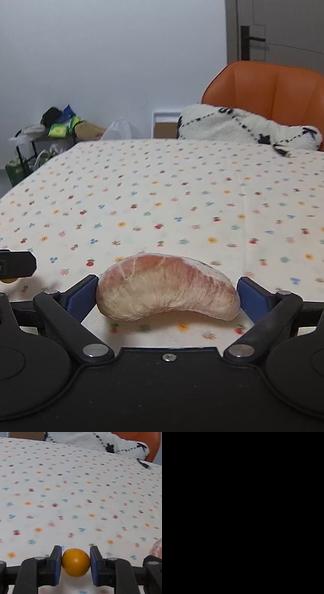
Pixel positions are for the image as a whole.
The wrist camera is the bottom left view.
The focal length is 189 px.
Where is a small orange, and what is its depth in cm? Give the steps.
Position in the image: (75, 562)
Opposite edges: (75, 548), (75, 577)
Span in the image = 577 - 548 = 29 px
Physical span ≈ 2.2 cm
Distance = focal length · physical span / span in the image = 189 · 2.2 / 29 = 14.3 cm
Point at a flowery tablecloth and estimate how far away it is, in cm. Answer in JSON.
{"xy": [53, 494], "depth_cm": 27.3}
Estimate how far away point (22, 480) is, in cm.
28.0
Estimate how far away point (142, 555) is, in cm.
21.9
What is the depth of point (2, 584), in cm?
8.4
